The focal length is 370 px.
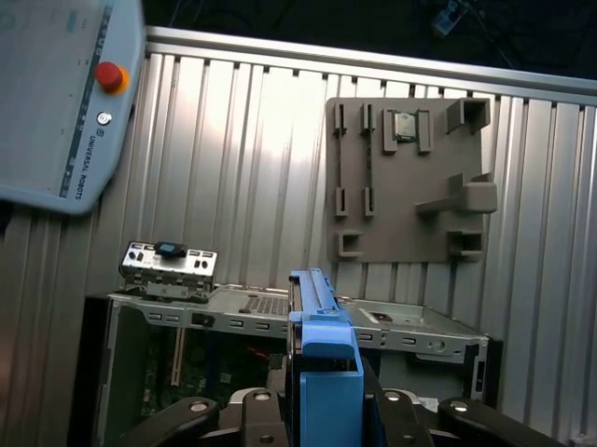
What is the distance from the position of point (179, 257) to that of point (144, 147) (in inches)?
8.11

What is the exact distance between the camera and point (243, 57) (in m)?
0.491

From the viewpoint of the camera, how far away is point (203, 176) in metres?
0.484

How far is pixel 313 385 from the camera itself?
0.117 m

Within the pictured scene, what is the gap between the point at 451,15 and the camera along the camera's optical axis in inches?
52.18

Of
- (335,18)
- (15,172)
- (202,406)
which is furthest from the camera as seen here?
(335,18)

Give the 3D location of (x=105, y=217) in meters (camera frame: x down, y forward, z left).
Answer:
(-0.014, 0.479, 0.251)

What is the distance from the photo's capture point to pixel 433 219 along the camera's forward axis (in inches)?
19.09

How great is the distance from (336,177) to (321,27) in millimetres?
1069

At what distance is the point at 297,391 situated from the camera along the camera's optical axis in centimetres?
12.1

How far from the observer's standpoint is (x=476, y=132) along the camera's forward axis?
0.489 m

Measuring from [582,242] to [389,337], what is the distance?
365mm

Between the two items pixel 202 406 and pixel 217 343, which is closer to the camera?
pixel 202 406

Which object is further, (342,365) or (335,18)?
(335,18)

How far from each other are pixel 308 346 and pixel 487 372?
27.3 centimetres

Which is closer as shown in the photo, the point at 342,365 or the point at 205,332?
the point at 342,365

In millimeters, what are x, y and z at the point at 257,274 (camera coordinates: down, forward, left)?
(60, 481, 53)

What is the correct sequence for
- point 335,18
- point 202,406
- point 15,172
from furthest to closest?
point 335,18, point 15,172, point 202,406

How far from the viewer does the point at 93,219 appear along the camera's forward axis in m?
0.478

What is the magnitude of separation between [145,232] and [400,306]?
0.347 m

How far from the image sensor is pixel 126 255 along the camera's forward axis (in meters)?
0.351

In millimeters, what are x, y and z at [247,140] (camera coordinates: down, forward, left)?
(-117, 487, 67)

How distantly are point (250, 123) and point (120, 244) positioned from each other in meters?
0.232
